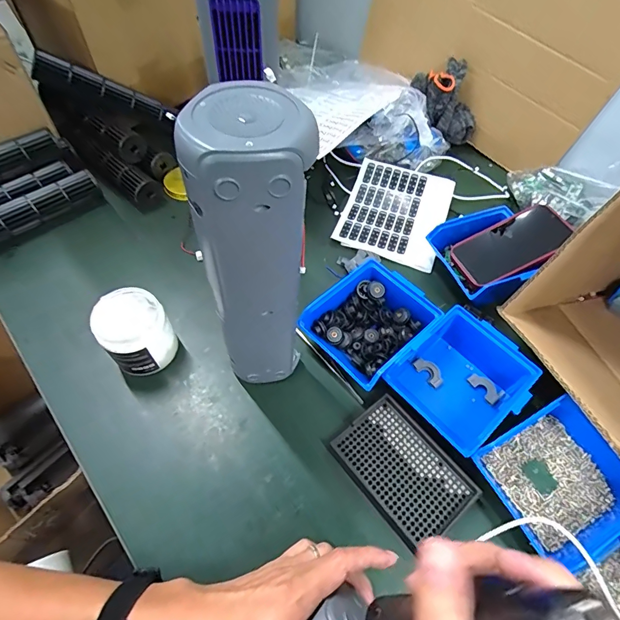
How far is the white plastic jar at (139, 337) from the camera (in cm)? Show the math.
Endpoints: (112, 290), (156, 373)
True size ≈ 10.8 cm
Apparent size = √((156 - 112)² + (373 - 290)²) = 94 px
Focal length ≈ 390 px
Distance from the camera = focal length · true size / apparent size = 390 · 10.8 / 94 = 44.8 cm
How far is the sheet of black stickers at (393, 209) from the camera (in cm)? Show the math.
Endpoints: (336, 223), (435, 255)
True size ≈ 16.6 cm
Apparent size = √((435 - 336)² + (255 - 223)²) = 104 px
Distance from the camera = focal length · true size / apparent size = 390 · 16.6 / 104 = 62.3 cm
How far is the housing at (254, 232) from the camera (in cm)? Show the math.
Endpoints: (244, 80), (244, 381)
True size ≈ 27.7 cm
Apparent size = 381 - 80 = 301 px
Distance from the camera = focal length · true size / apparent size = 390 · 27.7 / 301 = 35.9 cm
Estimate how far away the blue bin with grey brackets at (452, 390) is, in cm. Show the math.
Endpoints: (432, 328), (520, 412)
True size ≈ 13.9 cm
Apparent size = √((520 - 432)² + (412 - 328)²) = 122 px
Distance from the camera = focal length · true size / apparent size = 390 · 13.9 / 122 = 44.4 cm
